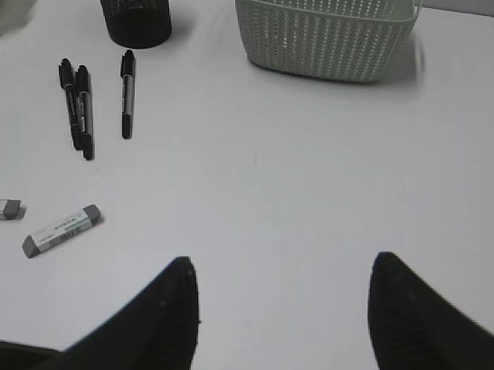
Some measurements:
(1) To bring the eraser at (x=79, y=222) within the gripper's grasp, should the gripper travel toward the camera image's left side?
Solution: yes
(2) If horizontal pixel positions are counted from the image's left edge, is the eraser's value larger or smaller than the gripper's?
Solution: smaller
